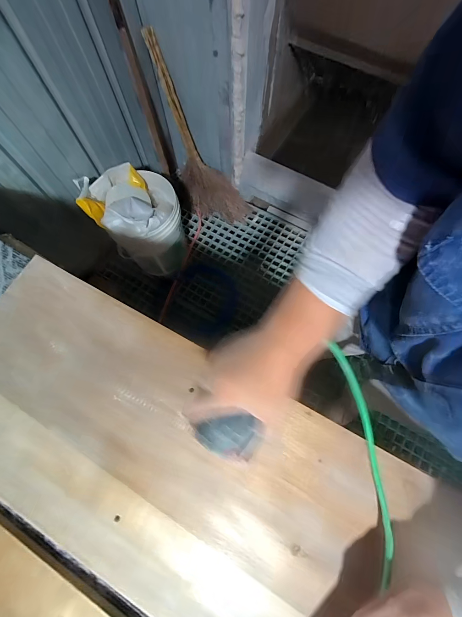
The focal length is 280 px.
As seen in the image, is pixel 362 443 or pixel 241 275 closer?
pixel 362 443

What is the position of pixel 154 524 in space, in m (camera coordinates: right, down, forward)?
(-0.103, 0.290, 0.378)

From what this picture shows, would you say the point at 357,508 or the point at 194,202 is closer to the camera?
the point at 357,508

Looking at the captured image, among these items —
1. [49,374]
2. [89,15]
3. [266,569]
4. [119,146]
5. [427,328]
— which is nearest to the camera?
[427,328]

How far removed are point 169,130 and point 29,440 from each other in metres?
1.484

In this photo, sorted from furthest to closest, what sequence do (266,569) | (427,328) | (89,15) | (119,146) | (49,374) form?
(119,146) > (89,15) > (49,374) > (266,569) > (427,328)

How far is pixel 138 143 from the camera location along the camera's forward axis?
4.109 ft

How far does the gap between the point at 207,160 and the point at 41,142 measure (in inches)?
26.71

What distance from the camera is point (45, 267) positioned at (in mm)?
494

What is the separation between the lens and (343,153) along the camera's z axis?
1.576m

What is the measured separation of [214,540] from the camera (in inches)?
14.77

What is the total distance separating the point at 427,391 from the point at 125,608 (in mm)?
455

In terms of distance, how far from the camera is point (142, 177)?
114.3 cm

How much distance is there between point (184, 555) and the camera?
1.216ft

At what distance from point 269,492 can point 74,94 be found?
4.232ft

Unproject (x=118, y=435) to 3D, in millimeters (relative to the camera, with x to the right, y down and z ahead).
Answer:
(-167, 187, 415)

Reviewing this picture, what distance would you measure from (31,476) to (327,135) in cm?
182.5

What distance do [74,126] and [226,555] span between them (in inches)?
51.55

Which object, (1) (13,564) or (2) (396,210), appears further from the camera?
(1) (13,564)

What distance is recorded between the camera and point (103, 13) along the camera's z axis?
87.6cm

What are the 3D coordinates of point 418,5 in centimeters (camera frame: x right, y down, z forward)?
(63.9, -103.0, 95.7)

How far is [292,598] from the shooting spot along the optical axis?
0.354m

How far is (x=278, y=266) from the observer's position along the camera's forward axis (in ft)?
4.651
